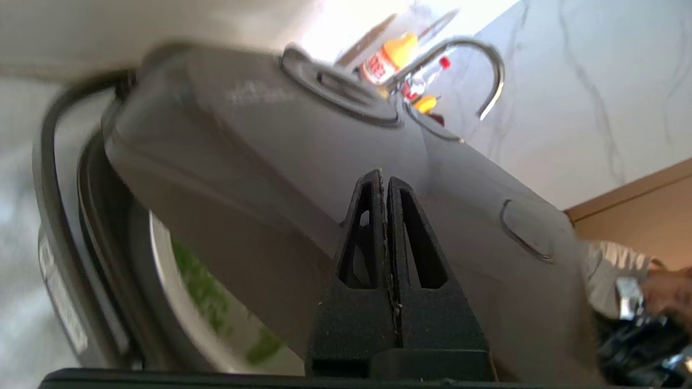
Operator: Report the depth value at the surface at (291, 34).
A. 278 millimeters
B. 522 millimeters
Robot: B. 522 millimeters
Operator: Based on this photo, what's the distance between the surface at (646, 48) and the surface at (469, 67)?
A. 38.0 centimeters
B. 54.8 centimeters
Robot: A. 38.0 centimeters
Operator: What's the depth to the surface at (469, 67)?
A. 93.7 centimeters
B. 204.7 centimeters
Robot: A. 93.7 centimeters
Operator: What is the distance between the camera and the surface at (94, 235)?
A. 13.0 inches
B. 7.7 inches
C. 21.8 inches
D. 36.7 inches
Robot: B. 7.7 inches
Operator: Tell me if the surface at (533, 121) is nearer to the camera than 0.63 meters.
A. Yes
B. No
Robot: B. No
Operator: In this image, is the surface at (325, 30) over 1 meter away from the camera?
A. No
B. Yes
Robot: A. No
